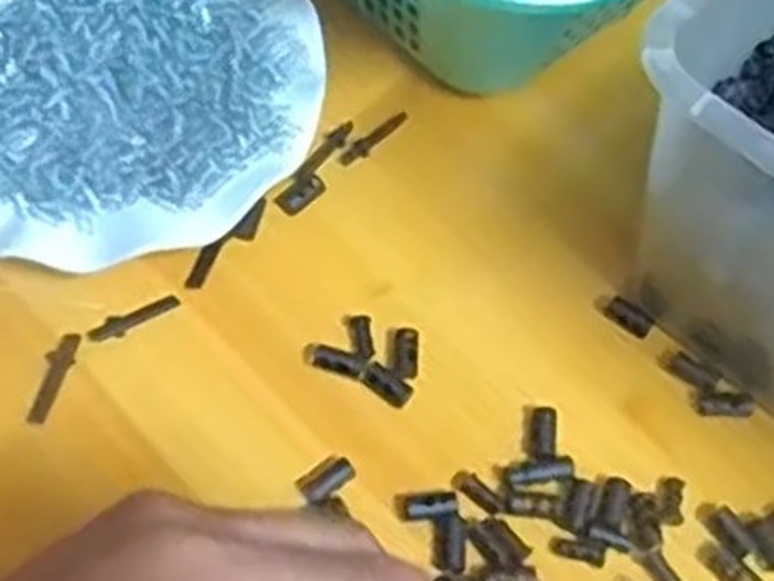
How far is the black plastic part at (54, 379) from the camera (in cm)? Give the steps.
Edge pixels: (74, 333), (29, 424)
Actual size ~ 3.7 cm
Size in pixels = sqrt((74 - 29)**2 + (424 - 333)**2) = 102 px
Focal length ~ 1170 px
Depth = focal length * actual size / size in pixels = 1170 * 3.7 / 102 = 42.4 cm
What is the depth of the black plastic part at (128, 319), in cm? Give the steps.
Edge pixels: (87, 337), (180, 303)
Actual size ~ 3.7 cm
Size in pixels = sqrt((180 - 87)**2 + (337 - 303)**2) = 99 px
Depth = focal length * actual size / size in pixels = 1170 * 3.7 / 99 = 43.7 cm
